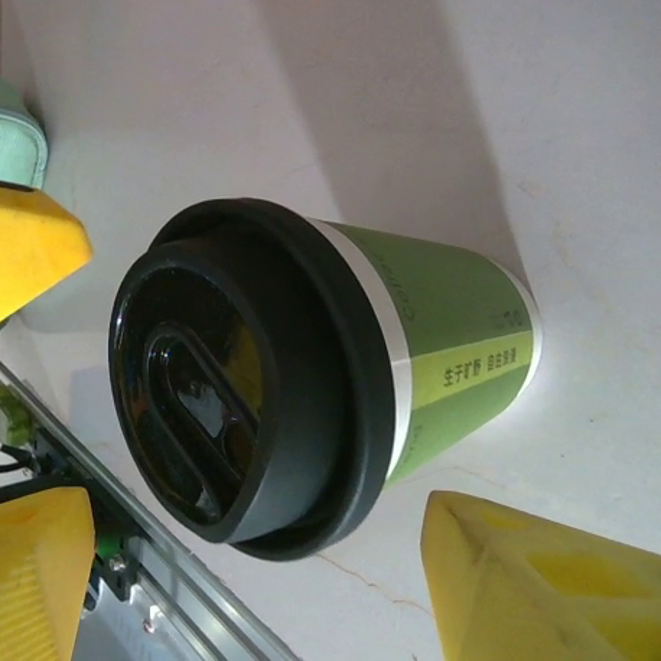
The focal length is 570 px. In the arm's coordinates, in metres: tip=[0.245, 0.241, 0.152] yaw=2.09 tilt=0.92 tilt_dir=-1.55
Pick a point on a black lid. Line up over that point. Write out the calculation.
Black lid: at (254, 387)
Spot straight below the gripper: (365, 477)
Gap right in the image ~ -0.021 m
Gap up in the image ~ 0.016 m
Image right, in the arm's axes = (cos(yaw), sin(yaw)) = (cos(2.09), sin(2.09)) = (-0.496, 0.868)
Image up, in the arm's axes = (-sin(yaw), cos(yaw)) = (-0.868, -0.496)
Move = gap right * image right + gap up * image up = -0.021 * (-0.496, 0.868) + 0.016 * (-0.868, -0.496) = (-0.003, -0.026) m
Goal = tip + move = (0.245, 0.241) + (-0.003, -0.026) = (0.242, 0.215) m
Length of the move = sqrt((-0.003)**2 + (-0.026)**2) = 0.026 m
Lined up already (within 0.02 m)? 0.026 >= 0.02, so no
